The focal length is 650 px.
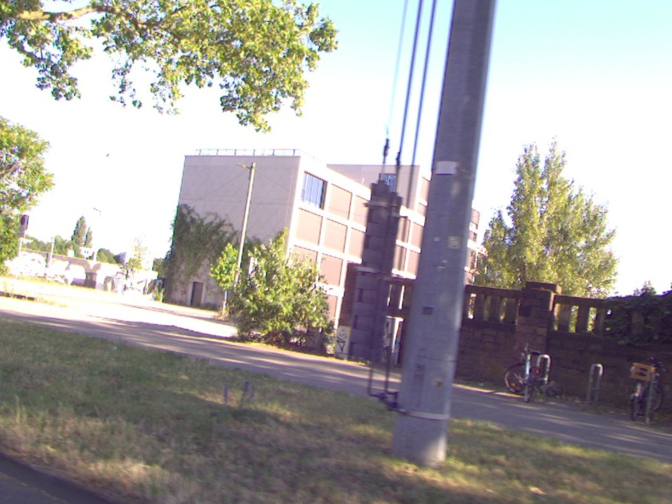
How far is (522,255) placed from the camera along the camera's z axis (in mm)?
25978

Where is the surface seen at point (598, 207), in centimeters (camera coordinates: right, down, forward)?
(1066, -169, 2619)

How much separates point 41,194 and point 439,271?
110 feet

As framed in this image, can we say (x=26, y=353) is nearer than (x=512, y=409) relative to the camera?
Yes

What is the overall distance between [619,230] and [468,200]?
869 inches

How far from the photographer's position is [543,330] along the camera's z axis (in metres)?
14.3

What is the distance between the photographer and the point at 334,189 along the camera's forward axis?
64.2 metres

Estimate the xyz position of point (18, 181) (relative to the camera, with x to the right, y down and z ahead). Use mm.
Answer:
(-16495, -3483, 34304)

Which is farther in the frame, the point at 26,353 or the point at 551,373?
the point at 551,373

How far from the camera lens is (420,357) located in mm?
6030

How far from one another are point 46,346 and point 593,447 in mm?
8282

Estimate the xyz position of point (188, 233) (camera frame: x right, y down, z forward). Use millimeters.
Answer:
(-14593, -1721, 64722)

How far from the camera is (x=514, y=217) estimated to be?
27456mm

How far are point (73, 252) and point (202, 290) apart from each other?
12.3 meters

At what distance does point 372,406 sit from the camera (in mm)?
8670

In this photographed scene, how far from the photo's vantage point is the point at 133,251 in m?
60.5

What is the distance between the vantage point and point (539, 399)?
1274 cm

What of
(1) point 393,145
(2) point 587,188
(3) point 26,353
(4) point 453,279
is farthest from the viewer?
(2) point 587,188

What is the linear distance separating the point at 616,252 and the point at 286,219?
120 feet

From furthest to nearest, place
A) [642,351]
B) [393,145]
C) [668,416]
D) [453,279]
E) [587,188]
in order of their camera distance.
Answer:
[587,188]
[642,351]
[668,416]
[393,145]
[453,279]

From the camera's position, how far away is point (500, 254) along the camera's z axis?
26439mm

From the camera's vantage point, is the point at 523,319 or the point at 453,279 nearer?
the point at 453,279

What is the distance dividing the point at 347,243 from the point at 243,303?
164ft
